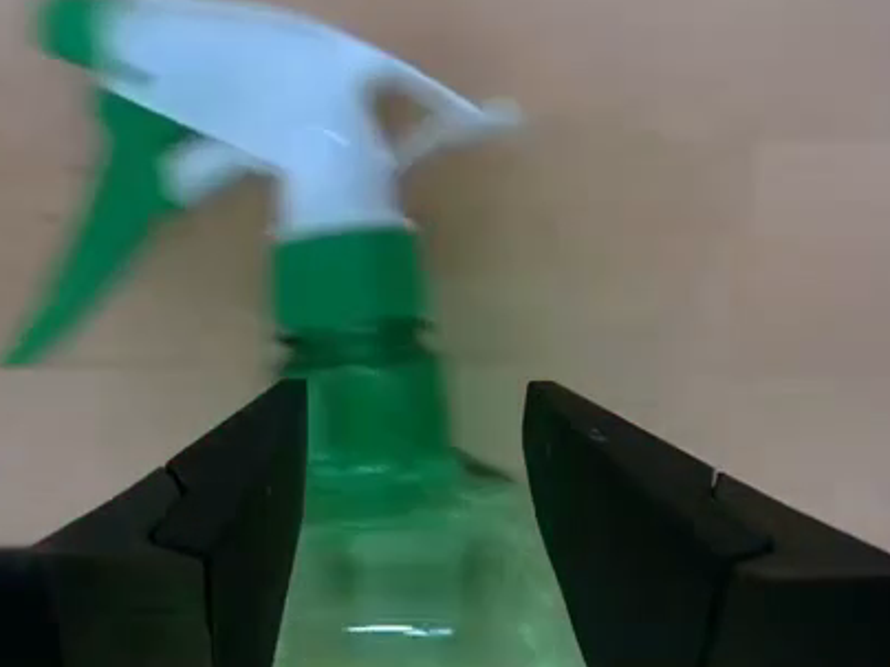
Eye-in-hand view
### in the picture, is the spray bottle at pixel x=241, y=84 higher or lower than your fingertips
higher

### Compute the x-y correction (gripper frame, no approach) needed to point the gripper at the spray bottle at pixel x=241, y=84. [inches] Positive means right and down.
[-1.1, -1.8]

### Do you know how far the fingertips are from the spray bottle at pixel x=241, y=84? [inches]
2.4

